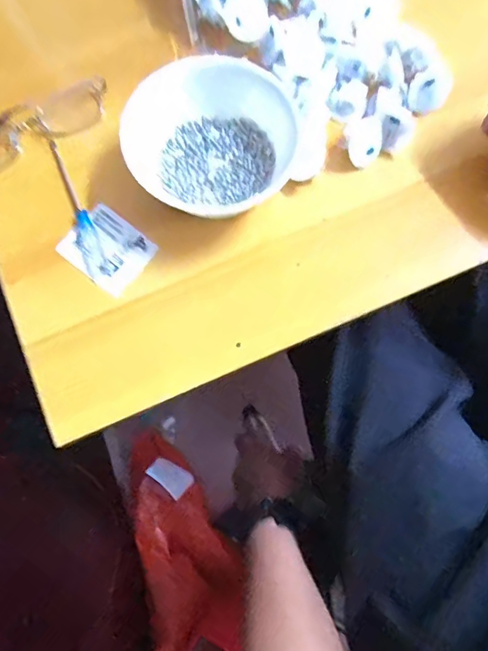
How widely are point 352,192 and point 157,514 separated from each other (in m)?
0.50

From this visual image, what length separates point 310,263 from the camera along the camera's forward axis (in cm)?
34.8

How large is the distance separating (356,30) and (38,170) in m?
0.26

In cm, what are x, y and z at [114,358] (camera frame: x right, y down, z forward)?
(-9.0, 2.3, 33.6)

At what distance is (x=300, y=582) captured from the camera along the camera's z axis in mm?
395

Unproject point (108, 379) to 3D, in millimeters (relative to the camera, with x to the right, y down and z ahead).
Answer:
(-93, 37, 333)

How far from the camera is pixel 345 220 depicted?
14.05 inches

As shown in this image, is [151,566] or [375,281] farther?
[151,566]

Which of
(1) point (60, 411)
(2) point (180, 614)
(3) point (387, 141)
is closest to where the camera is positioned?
(1) point (60, 411)

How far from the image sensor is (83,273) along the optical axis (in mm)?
349

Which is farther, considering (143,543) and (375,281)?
(143,543)

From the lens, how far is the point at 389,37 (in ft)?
1.23

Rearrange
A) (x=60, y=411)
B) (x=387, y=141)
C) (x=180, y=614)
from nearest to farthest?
(x=60, y=411), (x=387, y=141), (x=180, y=614)

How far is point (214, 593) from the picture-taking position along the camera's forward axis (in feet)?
2.07

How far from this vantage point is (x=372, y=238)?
355 millimetres

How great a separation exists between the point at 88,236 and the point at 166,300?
76 mm

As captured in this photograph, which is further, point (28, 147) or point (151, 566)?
point (151, 566)

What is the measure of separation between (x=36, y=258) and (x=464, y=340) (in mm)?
358

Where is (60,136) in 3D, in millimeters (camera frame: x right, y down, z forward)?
(-140, -145, 375)

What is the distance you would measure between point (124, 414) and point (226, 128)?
21.9 centimetres

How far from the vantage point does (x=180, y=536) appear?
0.66 metres

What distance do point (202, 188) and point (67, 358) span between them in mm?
154

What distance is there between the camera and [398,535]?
386 mm
